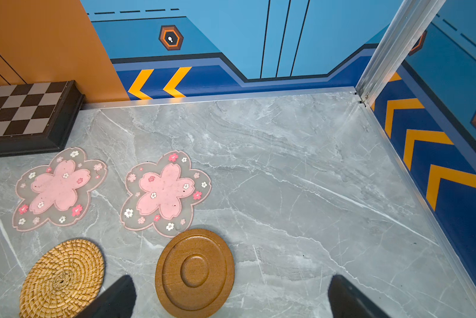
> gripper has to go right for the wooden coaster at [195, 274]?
No
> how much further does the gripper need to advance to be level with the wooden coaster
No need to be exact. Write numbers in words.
One hundred twenty-seven millimetres
